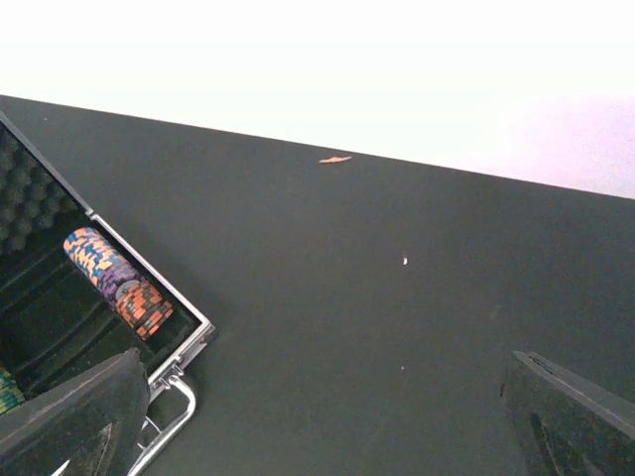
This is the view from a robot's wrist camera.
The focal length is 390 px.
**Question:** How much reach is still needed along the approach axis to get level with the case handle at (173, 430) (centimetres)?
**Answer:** 15.2 centimetres.

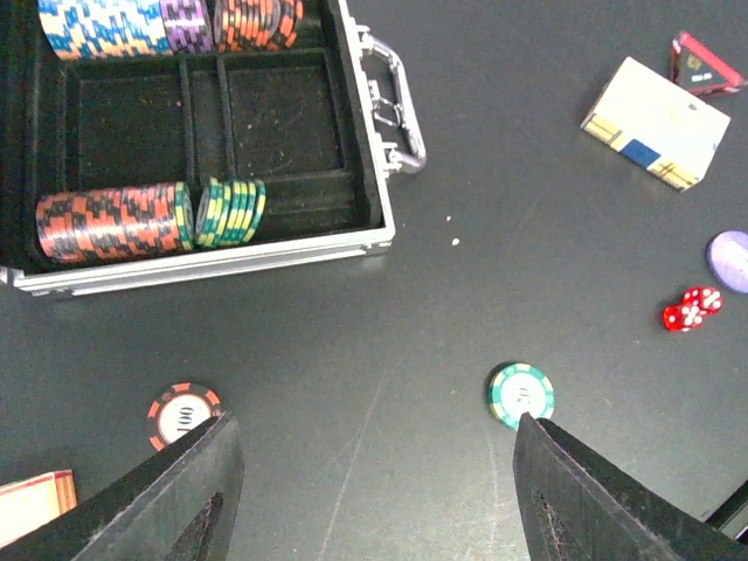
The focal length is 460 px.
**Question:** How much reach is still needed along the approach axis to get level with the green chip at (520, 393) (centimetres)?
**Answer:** 14.9 centimetres.

